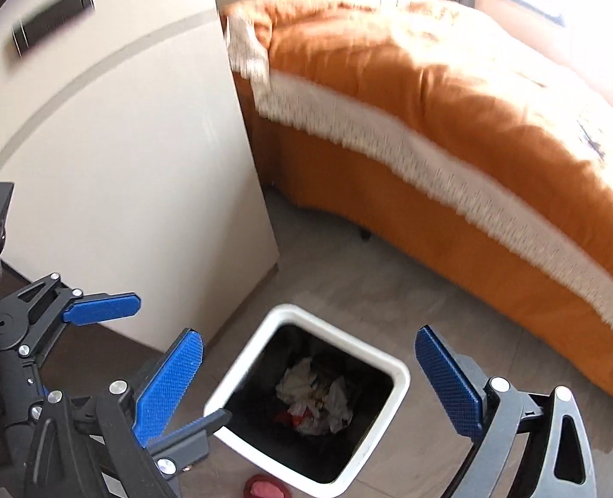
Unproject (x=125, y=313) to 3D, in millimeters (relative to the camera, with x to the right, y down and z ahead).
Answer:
(-125, 43, 148)

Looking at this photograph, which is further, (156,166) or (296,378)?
(296,378)

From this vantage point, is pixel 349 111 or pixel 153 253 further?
pixel 349 111

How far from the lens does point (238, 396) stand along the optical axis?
32.3cm

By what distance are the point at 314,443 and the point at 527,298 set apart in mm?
524

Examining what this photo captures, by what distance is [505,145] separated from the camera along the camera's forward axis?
0.26m

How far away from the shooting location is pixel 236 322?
0.64m

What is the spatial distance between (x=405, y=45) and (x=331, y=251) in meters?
0.55

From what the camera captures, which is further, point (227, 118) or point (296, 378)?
point (296, 378)

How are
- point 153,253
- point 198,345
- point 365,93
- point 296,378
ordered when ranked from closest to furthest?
1. point 198,345
2. point 153,253
3. point 365,93
4. point 296,378

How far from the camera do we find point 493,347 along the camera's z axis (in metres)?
0.54

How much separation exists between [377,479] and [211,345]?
0.52m

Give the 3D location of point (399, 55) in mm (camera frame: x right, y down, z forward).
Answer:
(139, -293, 302)

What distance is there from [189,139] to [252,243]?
262mm

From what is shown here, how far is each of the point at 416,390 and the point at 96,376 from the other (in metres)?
0.87

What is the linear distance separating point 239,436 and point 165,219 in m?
0.29

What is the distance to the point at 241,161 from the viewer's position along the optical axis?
36.4 centimetres

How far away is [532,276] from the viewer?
34.1cm

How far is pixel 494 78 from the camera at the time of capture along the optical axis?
0.31 m

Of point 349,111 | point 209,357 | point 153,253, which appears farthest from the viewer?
point 209,357

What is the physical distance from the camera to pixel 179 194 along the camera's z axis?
29.8 cm

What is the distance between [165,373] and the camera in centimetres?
7.5

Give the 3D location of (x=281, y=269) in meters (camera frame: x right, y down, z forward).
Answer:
(-0.066, 0.056, 0.711)
